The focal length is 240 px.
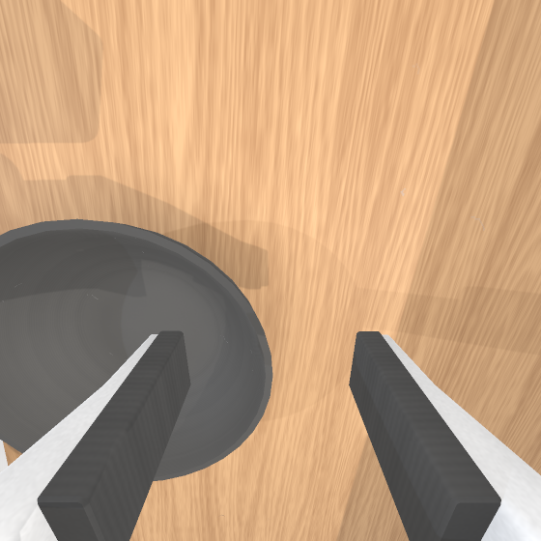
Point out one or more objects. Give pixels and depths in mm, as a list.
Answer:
- bowl (106, 315): 125 mm

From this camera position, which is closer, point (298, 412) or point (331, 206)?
point (331, 206)

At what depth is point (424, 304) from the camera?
0.136 metres

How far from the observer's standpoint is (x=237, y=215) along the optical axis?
0.116 metres

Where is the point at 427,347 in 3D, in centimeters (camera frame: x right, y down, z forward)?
(9.5, 4.7, 14.6)

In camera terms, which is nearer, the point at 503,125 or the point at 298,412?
the point at 503,125

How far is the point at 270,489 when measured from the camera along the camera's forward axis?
0.183 m

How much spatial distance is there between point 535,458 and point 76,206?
34.9 centimetres

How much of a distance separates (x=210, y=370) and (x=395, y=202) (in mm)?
132

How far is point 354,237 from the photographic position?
12.1 centimetres

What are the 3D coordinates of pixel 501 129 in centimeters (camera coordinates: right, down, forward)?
(10.5, -6.4, 10.8)

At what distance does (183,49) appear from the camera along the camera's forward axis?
0.308 feet

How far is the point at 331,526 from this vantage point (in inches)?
7.94

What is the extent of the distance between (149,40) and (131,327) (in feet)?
0.420

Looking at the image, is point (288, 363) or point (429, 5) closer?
point (429, 5)

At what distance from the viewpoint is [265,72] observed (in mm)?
98

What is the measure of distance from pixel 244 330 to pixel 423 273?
100mm

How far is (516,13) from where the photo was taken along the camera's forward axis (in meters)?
0.095
